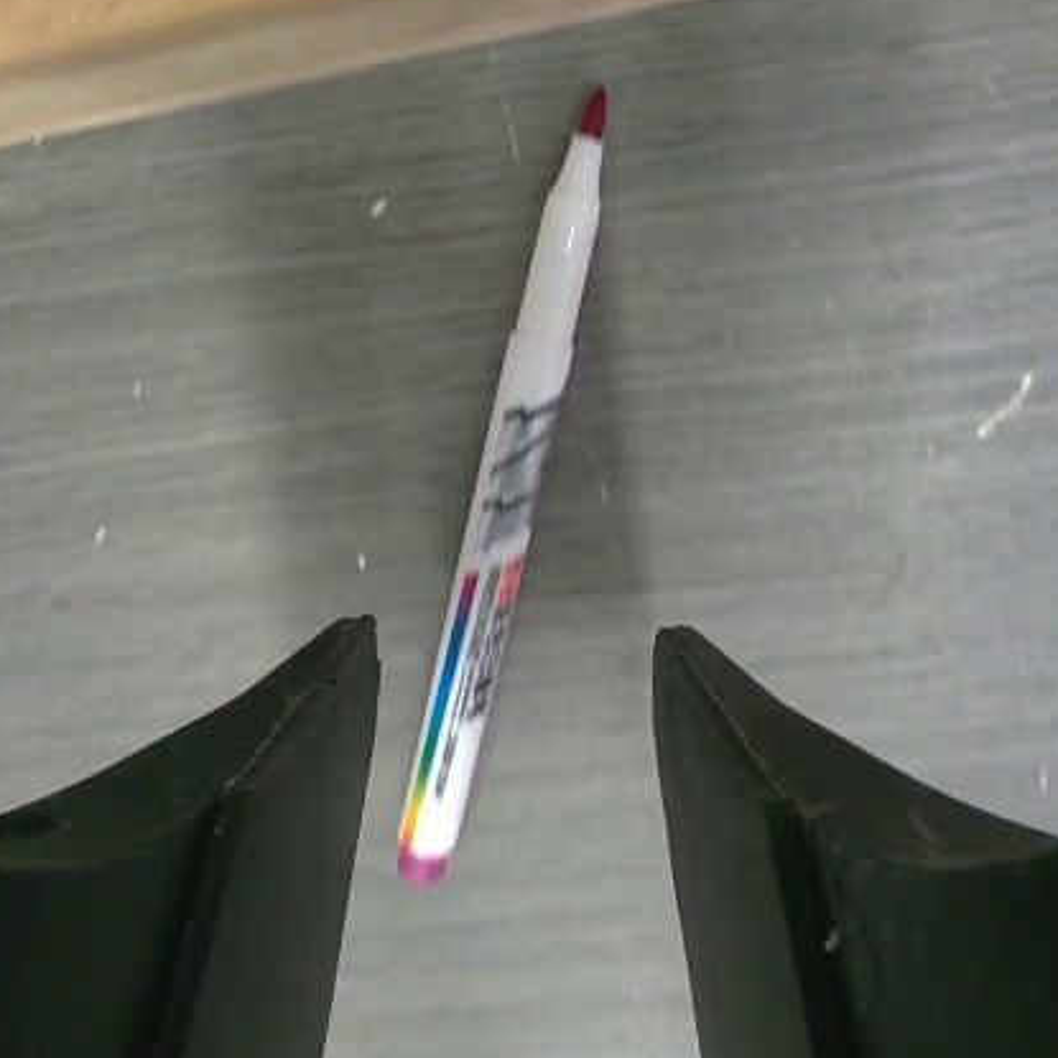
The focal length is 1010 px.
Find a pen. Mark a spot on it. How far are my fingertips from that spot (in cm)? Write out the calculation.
Where the fingertips would meet: pixel (512, 644), depth: about 14.9 cm
Pen: pixel (544, 335), depth: about 15.1 cm
Ahead = object depth - fingertip depth = 15.1 - 14.9 = 0.2 cm
Right of the fingertips: about 0.5 cm
Down from the fingertips: about -4.6 cm
Straight-line distance = sqrt(ahead^2 + right^2 + down^2) = sqrt(0.2^2 + 0.5^2 + (-4.6)^2) = 4.6 cm
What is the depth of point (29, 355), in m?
0.163
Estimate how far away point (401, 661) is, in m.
0.176
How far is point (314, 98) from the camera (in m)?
0.148
